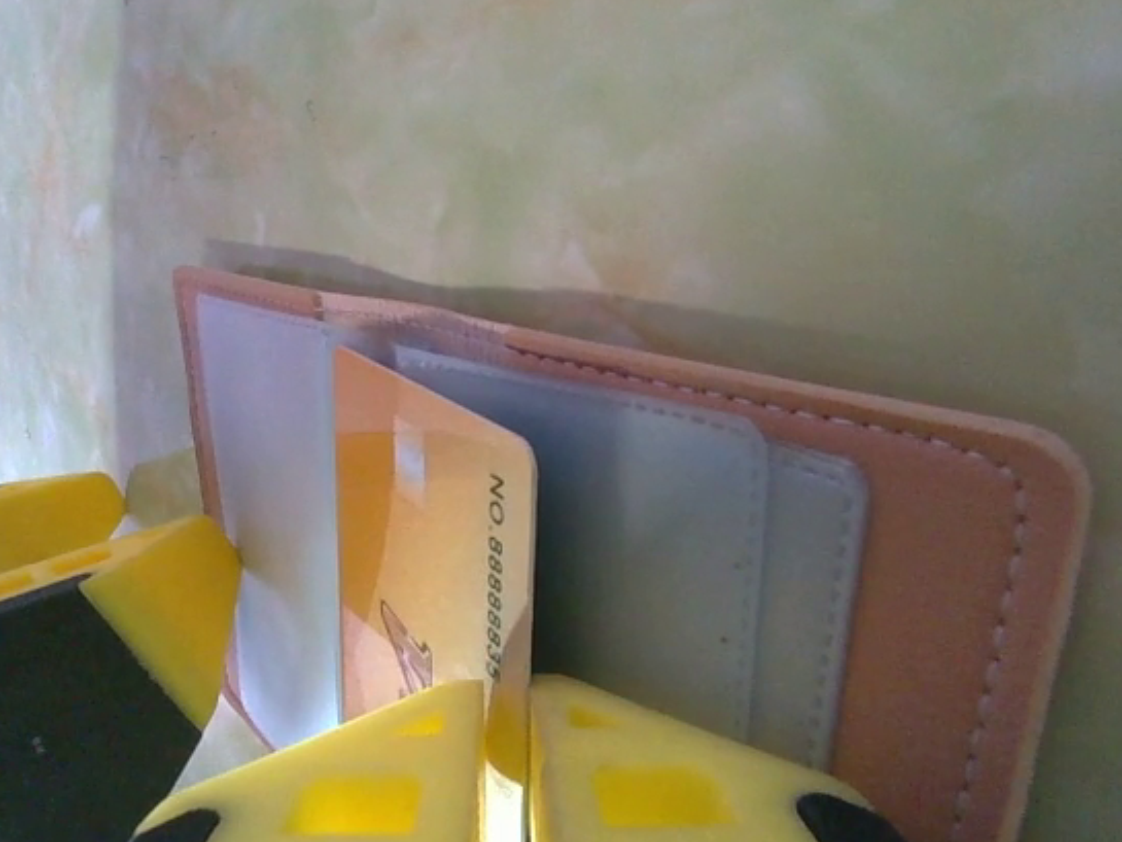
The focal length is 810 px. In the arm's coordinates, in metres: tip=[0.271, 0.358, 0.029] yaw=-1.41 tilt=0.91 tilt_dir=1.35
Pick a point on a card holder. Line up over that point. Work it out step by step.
Card holder: at (927, 565)
Where the gripper would land: (579, 680)
Offset right in the image ≈ 0.040 m
Offset up in the image ≈ 0.025 m
Image right, in the arm's axes = (cos(yaw), sin(yaw)) = (cos(-1.41), sin(-1.41)) = (0.160, -0.987)
Image up, in the arm's axes = (-sin(yaw), cos(yaw)) = (0.987, 0.160)
Move = offset right · image right + offset up · image up = 0.040 · (0.160, -0.987) + 0.025 · (0.987, 0.160) = (0.031, -0.035) m
New position = tip + move = (0.271, 0.358) + (0.031, -0.035) = (0.302, 0.323) m
Length of the move = √(0.031² + (-0.035)²) = 0.047 m
Already lined up (within 0.02 m)? 0.047 ≥ 0.02, so no
